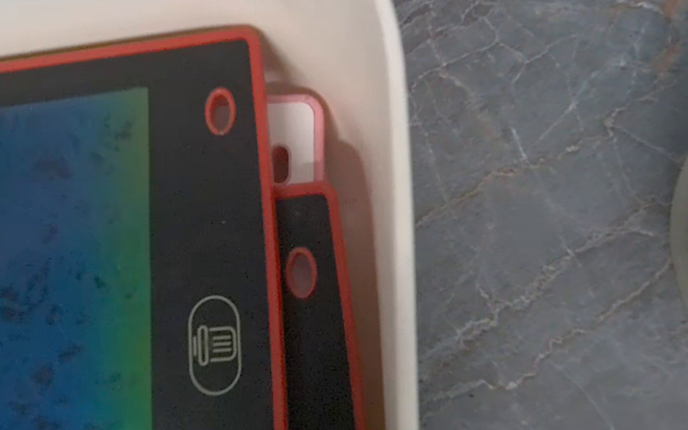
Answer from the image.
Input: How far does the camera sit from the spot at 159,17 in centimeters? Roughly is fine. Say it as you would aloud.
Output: Thirteen centimetres.
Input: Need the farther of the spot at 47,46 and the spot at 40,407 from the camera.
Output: The spot at 47,46.
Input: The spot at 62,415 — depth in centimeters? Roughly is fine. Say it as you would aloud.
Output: Eleven centimetres.
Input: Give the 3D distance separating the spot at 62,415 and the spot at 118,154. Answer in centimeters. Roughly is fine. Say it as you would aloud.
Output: Six centimetres.
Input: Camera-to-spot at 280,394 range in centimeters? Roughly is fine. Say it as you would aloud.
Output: Eleven centimetres.
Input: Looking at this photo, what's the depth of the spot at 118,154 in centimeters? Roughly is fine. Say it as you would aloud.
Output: Twelve centimetres.
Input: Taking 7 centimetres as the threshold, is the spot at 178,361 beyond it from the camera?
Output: Yes.
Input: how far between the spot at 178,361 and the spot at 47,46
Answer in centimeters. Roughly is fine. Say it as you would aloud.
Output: Nine centimetres.
